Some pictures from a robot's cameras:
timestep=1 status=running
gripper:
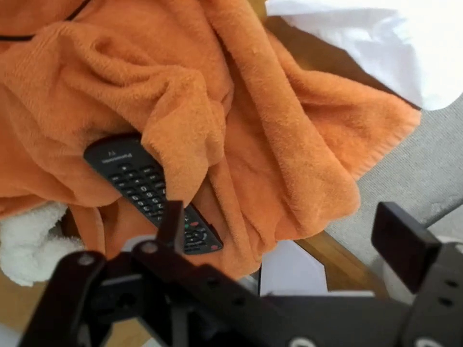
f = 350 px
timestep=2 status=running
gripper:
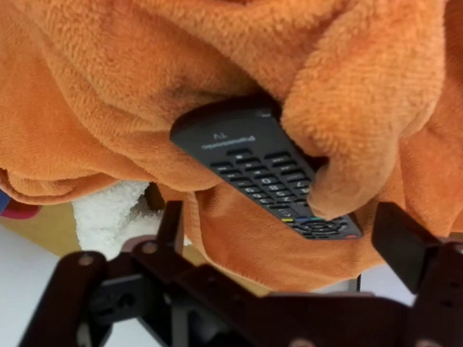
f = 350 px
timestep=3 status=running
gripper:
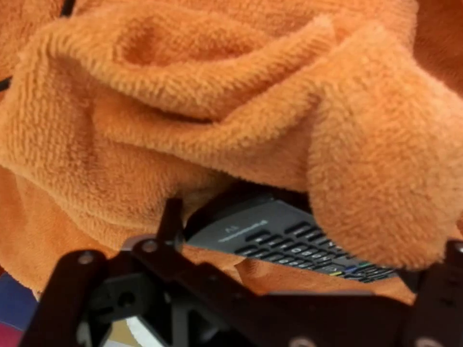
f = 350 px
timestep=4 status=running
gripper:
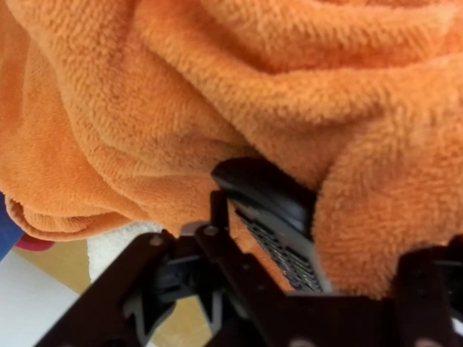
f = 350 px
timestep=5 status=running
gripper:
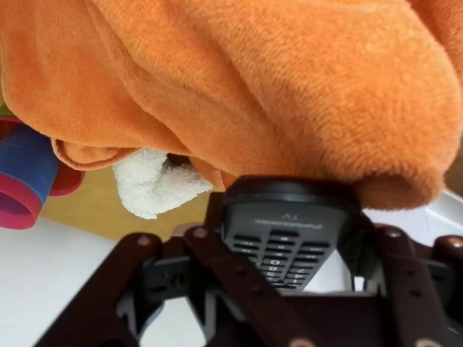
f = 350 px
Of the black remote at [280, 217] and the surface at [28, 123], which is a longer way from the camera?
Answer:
Looks like the surface at [28, 123].
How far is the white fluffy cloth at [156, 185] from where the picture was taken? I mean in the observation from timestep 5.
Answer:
Close to 14.4 in.
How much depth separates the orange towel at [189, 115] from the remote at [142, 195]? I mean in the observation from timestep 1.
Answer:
The remote at [142, 195] sits 2.6 in further back.
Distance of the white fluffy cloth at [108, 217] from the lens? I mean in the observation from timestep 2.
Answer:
Approximately 11.1 in.
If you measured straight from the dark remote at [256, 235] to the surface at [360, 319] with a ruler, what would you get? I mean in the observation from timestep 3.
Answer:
approx 2.6 in
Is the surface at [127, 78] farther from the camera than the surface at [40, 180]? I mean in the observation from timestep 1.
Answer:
no
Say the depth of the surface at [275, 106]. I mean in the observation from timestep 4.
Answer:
Close to 4.0 in.
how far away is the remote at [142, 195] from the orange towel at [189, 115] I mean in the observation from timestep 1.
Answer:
It comes to 4.0 in.
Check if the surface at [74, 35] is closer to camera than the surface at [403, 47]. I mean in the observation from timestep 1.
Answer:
yes
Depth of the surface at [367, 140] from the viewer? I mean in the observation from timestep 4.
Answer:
Looks like 3.7 in.
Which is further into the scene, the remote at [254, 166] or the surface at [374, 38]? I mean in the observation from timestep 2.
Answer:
The remote at [254, 166] sits farther back.
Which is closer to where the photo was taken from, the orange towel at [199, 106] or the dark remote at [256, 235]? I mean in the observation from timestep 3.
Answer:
The orange towel is closer to the camera.
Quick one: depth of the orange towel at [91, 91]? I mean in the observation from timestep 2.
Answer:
I'd estimate 6.1 in.
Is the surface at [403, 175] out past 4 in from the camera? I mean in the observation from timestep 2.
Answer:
yes
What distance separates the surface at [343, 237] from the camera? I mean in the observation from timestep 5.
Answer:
About 5.7 in.
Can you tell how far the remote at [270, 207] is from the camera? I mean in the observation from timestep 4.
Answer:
Looks like 4.7 in.
